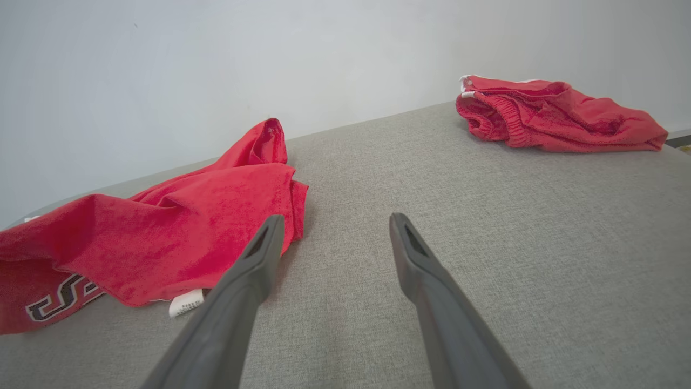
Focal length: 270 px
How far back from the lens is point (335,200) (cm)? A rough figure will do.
~26 cm

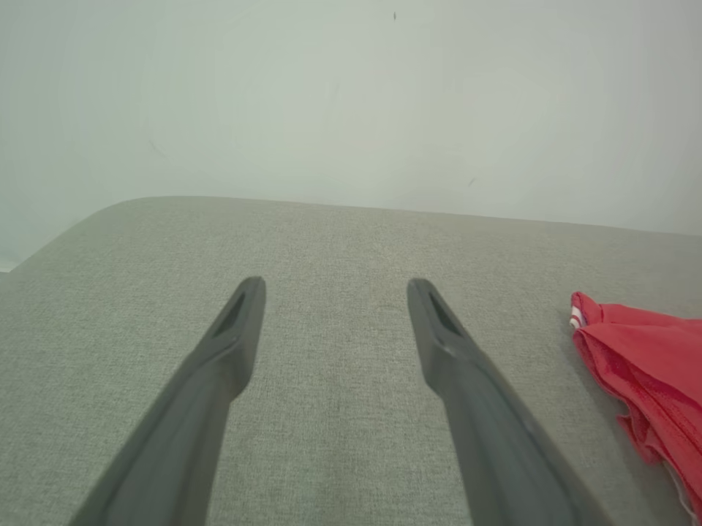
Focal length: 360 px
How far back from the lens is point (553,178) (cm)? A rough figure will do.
~69 cm

